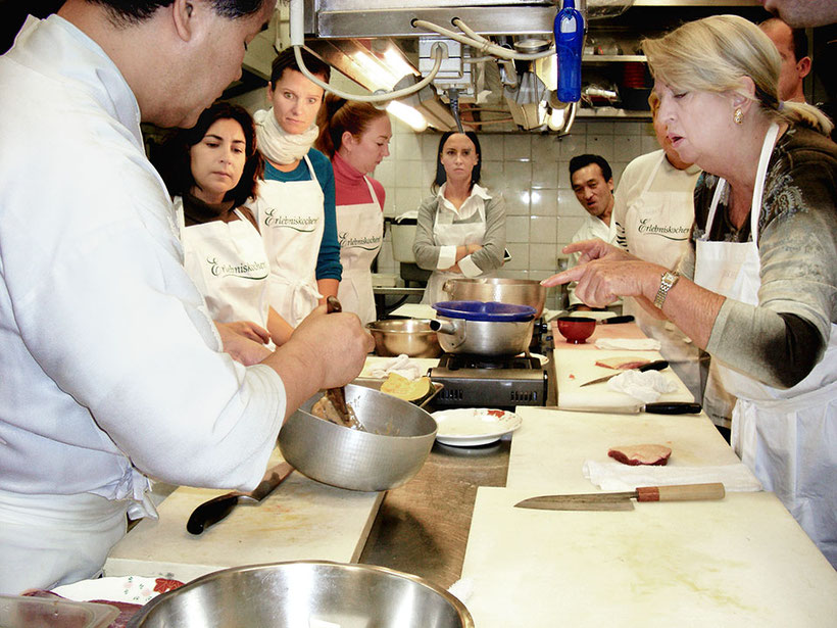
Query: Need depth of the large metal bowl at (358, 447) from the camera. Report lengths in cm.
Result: 160.8 cm
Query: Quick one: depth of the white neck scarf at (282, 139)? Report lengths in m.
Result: 3.030 m
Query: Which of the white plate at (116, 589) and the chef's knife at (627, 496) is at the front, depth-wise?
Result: the white plate
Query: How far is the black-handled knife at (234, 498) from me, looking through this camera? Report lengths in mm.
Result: 1644 mm
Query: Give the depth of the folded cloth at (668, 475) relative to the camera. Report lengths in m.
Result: 1.750 m
